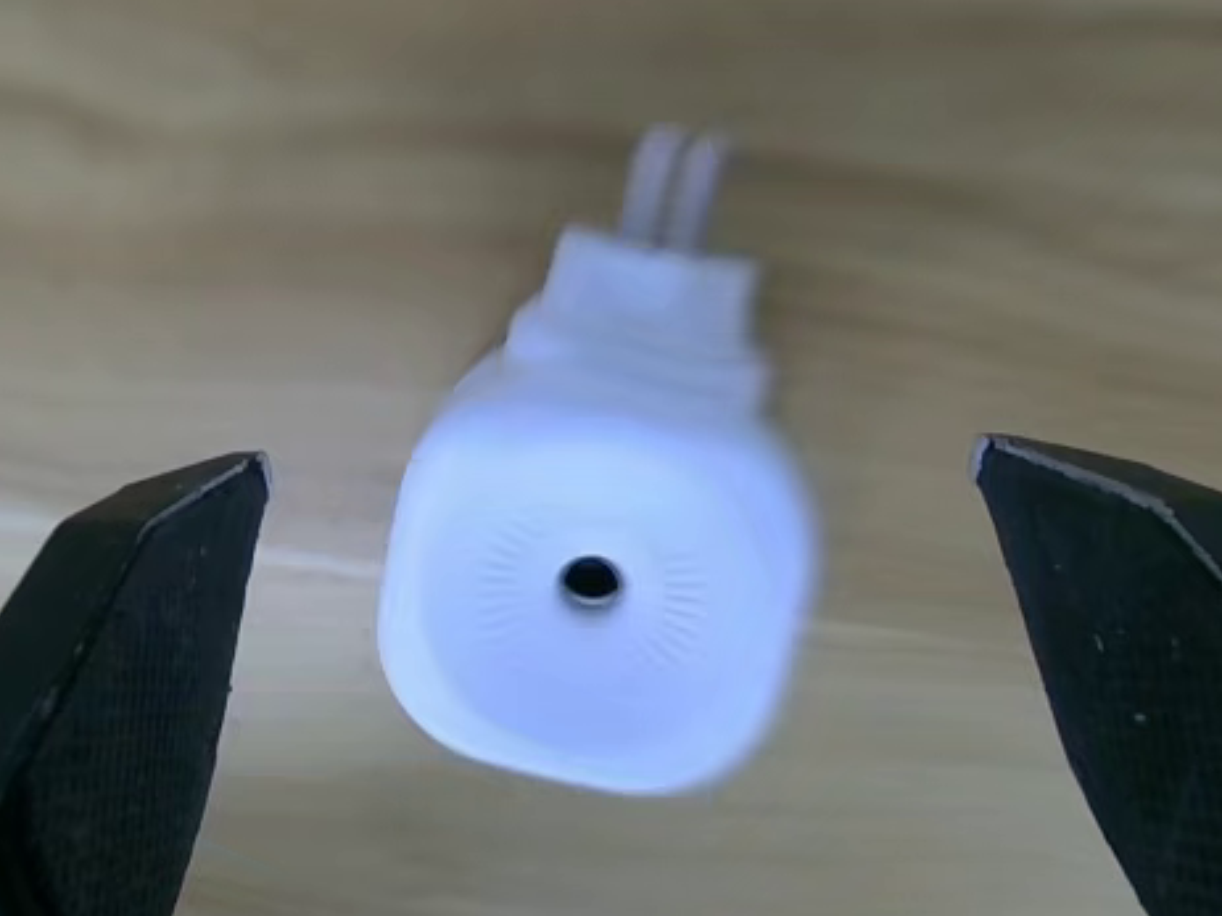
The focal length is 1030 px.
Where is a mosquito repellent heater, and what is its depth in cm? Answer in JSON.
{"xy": [605, 558], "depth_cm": 12.2}
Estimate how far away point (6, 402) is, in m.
0.167
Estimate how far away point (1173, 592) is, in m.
0.073
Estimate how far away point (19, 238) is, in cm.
16.2
